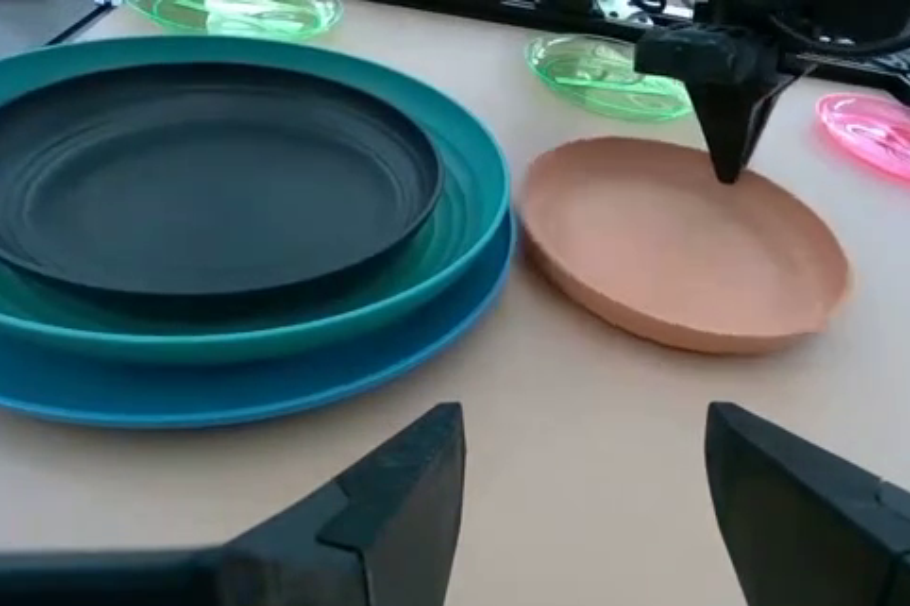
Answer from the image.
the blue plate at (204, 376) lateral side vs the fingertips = left
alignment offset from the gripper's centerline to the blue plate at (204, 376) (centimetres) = 11.8 to the left, 2.6 down
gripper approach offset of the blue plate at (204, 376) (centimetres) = 9.1
